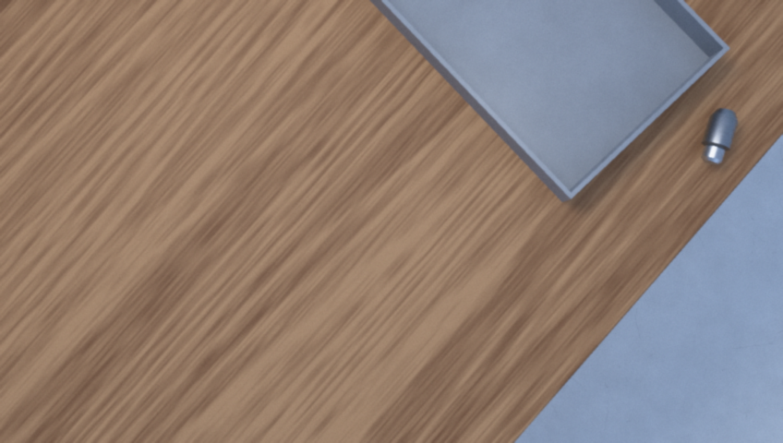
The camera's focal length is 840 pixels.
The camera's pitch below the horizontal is 87 deg.
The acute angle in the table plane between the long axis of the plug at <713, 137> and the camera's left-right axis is 72 deg.
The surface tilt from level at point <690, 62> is 0 deg.
